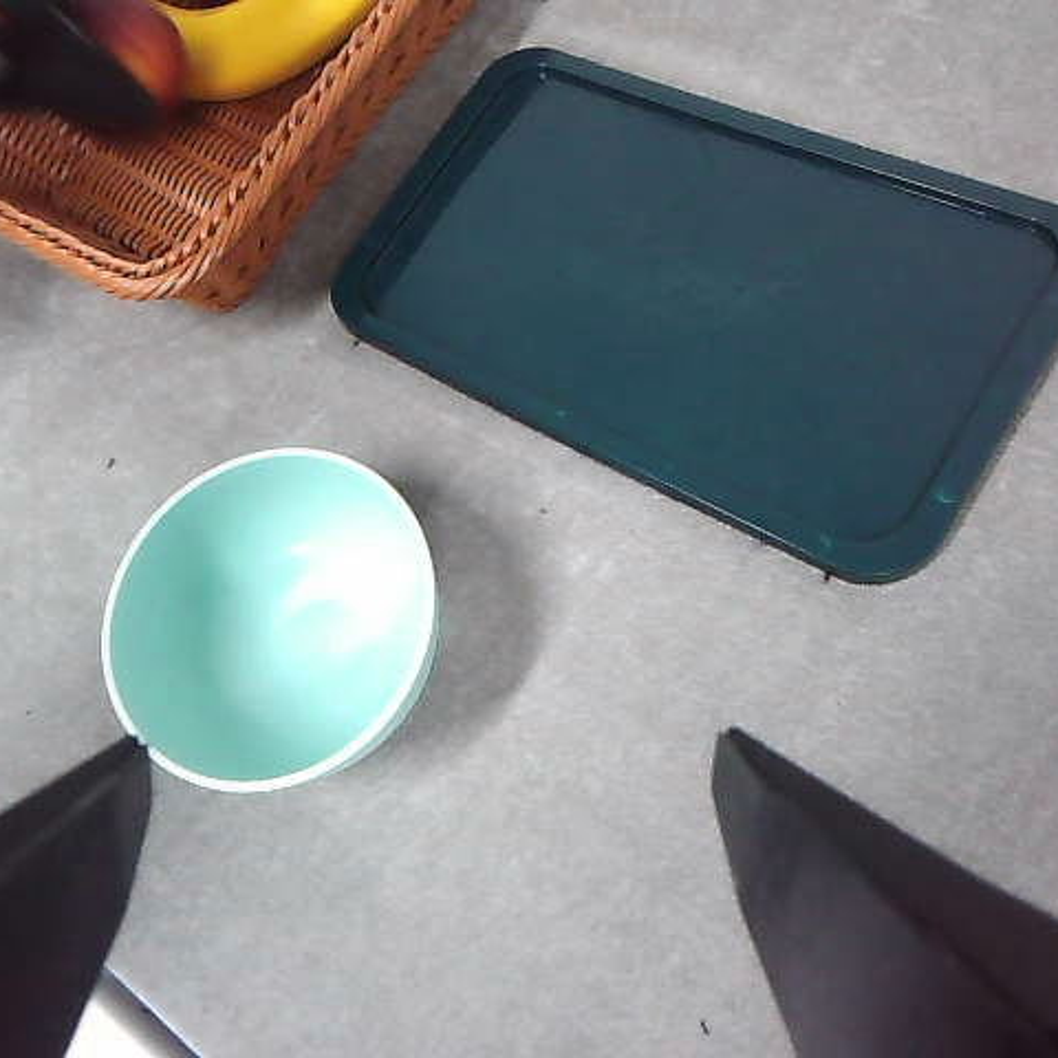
What's the real length of the dark teal tray, longest dimension?
(A) 14.7cm
(B) 27.1cm

(B)

Let me check the distance from the dark teal tray @ (715, 298) to the basket @ (186, 177).
(A) 12.5cm
(B) 5.9cm
(C) 26.4cm
(D) 55.7cm

(C)

For the basket and the dark teal tray, which is farther from the camera?
(A) the dark teal tray
(B) the basket

(B)

